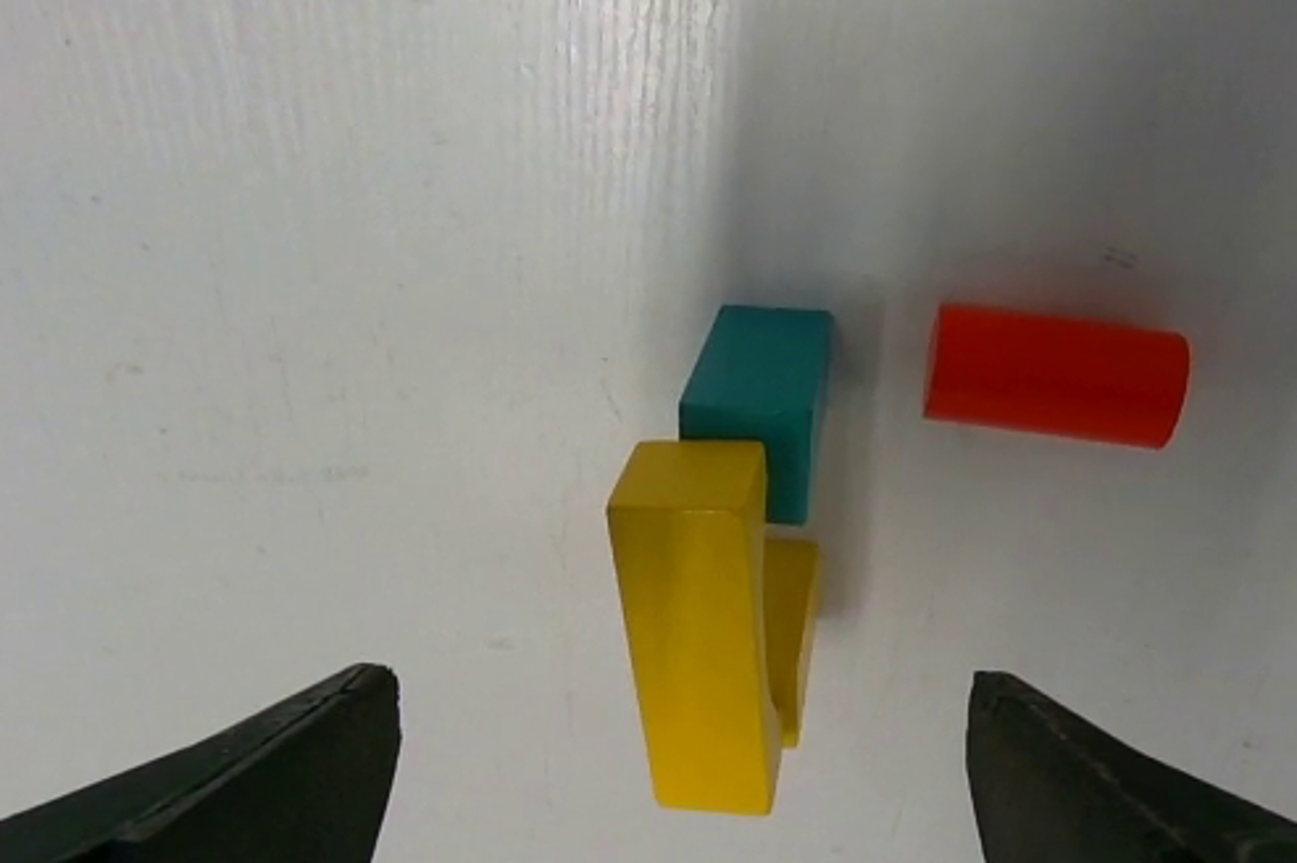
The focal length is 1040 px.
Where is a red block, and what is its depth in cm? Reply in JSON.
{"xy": [1056, 374], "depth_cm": 20.8}
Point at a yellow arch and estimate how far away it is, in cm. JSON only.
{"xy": [695, 635], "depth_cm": 19.1}
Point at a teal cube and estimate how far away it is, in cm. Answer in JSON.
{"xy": [761, 406], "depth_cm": 19.2}
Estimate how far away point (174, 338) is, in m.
0.26
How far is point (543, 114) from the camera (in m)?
0.21
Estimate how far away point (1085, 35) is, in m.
0.19
